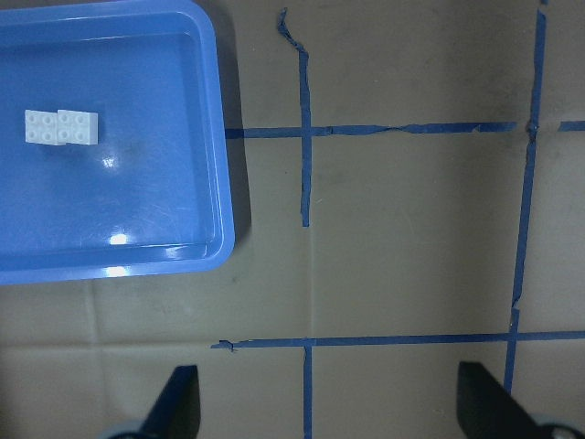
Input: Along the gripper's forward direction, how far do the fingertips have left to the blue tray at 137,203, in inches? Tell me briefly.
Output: 11.8 inches ahead.
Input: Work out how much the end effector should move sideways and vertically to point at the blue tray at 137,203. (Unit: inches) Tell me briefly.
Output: Needs 7.2 inches left and 1.9 inches up to point at the blue tray at 137,203.
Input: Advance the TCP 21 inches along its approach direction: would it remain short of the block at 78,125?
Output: No.
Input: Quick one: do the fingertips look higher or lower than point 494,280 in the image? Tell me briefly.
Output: In the image, the fingertips appear lower than point 494,280.
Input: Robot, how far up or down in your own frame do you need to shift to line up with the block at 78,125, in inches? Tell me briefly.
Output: Target offset 5.0 inches up.
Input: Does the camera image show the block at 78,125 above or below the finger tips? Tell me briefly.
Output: In the camera image, the block at 78,125 is above the finger tips.
